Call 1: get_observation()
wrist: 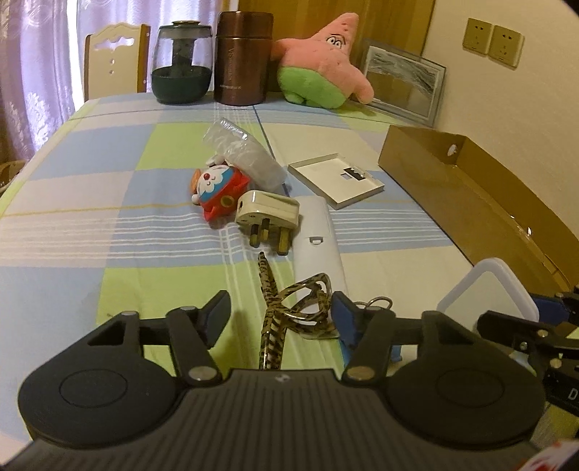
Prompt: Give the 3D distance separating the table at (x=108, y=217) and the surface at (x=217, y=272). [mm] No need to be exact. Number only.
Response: 124

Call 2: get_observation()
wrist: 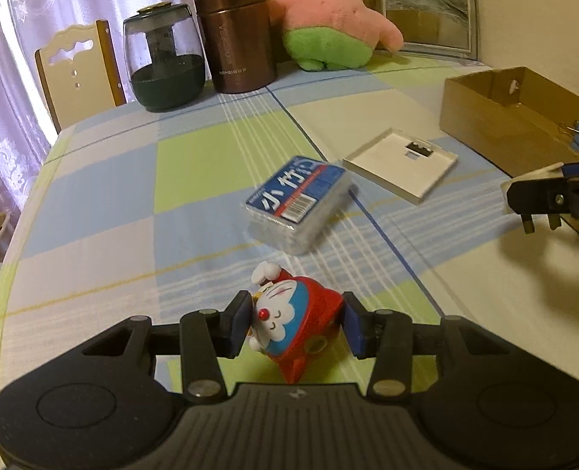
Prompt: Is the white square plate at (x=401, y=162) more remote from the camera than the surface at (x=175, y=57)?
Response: No

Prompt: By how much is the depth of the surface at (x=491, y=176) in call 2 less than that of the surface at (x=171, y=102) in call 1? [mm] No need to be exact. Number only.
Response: 184

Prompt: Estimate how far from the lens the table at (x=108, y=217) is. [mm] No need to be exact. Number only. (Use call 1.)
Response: 217

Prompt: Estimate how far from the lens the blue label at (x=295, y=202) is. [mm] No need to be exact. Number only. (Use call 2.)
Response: 223

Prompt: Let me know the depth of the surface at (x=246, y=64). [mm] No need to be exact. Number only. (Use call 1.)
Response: 429

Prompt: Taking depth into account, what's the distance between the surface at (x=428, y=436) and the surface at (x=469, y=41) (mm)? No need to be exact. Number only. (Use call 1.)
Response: 720

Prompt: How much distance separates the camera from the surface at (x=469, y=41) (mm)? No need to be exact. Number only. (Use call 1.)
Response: 392

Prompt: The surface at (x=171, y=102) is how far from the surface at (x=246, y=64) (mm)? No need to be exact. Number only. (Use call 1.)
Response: 159

